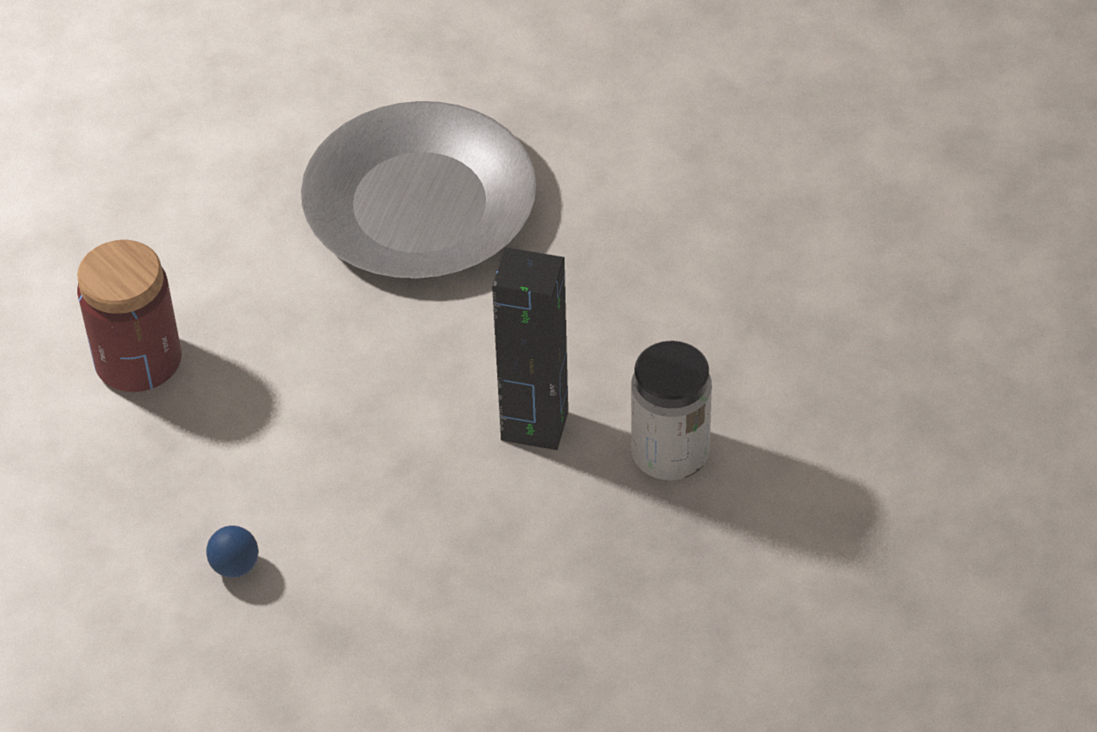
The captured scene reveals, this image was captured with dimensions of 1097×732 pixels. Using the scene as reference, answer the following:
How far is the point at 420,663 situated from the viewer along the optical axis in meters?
2.148

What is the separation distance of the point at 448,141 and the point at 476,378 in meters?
0.245

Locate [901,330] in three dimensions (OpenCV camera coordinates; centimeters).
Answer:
(28.0, -2.8, 232.9)

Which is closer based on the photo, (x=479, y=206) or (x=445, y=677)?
(x=445, y=677)

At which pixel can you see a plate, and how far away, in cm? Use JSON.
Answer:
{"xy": [418, 189], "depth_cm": 242.5}

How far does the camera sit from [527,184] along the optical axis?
7.890ft

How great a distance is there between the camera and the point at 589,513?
2.226 meters

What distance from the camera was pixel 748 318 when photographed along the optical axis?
7.676 feet

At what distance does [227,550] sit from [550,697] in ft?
0.866

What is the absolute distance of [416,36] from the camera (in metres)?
2.539

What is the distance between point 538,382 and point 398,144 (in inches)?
13.45

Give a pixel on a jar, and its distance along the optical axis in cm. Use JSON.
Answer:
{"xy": [128, 315], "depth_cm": 223.0}

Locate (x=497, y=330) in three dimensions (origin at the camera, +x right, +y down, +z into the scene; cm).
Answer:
(-3.8, -2.6, 216.0)

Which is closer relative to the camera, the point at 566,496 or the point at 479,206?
the point at 566,496

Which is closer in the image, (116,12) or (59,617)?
(59,617)

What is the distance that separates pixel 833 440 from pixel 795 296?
14.5cm

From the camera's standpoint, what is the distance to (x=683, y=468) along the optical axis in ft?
7.306

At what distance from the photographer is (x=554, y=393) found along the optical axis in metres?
2.205

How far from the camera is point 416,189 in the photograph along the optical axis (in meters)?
2.426
